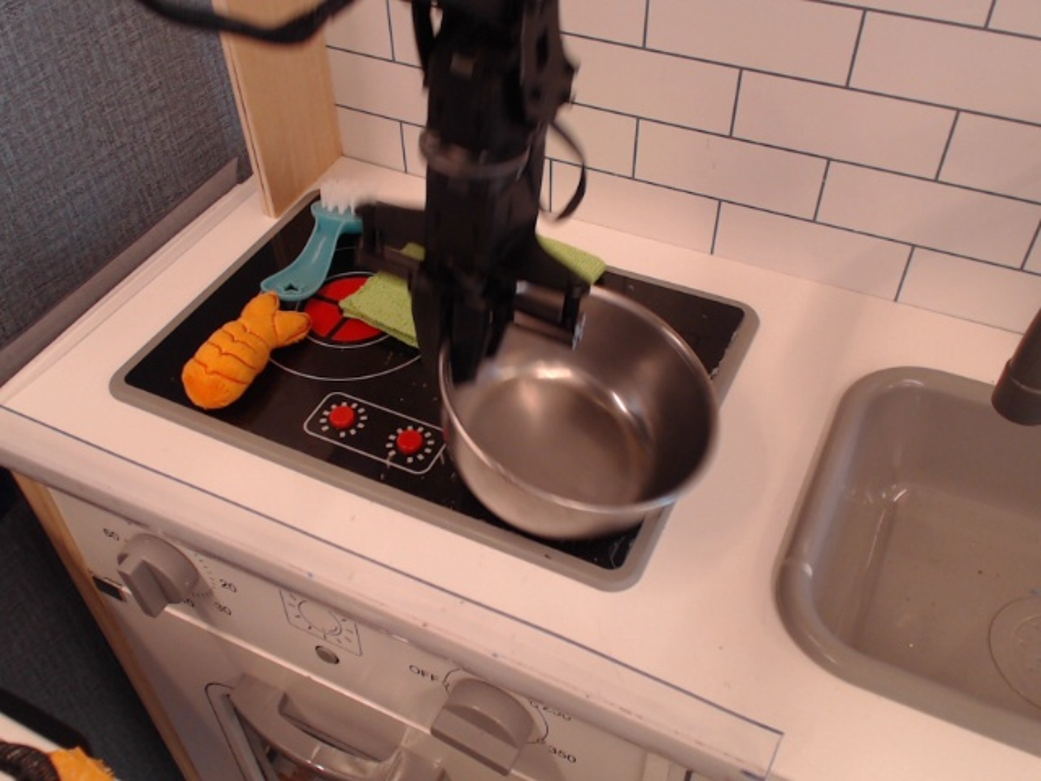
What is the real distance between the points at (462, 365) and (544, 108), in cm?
11.7
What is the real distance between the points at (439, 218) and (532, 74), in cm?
7.1
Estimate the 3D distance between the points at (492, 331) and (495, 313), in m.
0.009
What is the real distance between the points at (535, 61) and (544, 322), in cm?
10.5
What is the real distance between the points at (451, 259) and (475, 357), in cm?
4.6
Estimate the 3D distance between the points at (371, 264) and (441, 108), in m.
0.092
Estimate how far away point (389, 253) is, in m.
0.411
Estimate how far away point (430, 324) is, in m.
0.410
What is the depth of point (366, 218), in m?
0.401
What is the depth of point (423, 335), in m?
0.416
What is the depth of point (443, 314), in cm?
41.4
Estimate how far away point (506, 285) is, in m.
0.395
